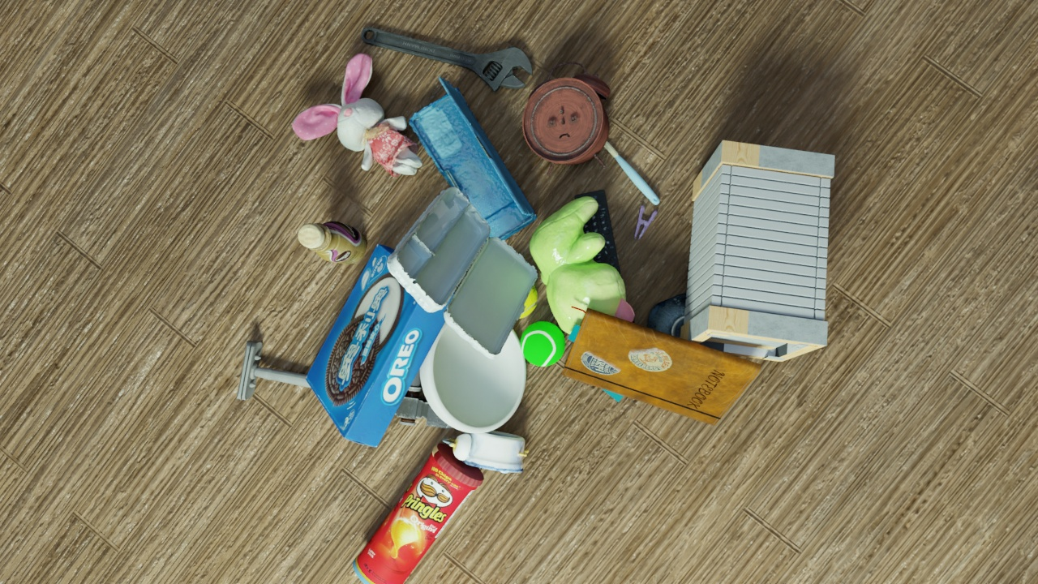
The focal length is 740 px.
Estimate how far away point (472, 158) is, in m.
1.02
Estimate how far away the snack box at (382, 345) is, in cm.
104.5
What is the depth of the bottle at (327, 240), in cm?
106.1
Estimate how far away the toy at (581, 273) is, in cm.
103.7
